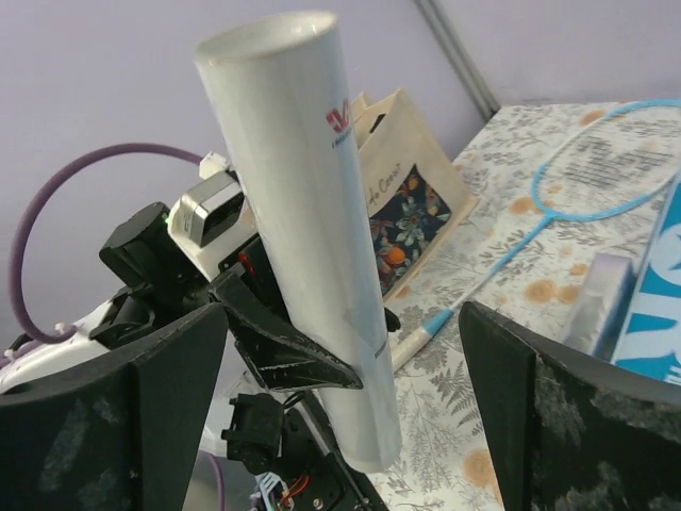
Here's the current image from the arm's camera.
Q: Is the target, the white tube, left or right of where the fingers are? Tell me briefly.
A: Left, judging by the image.
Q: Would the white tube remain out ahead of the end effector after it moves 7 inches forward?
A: No
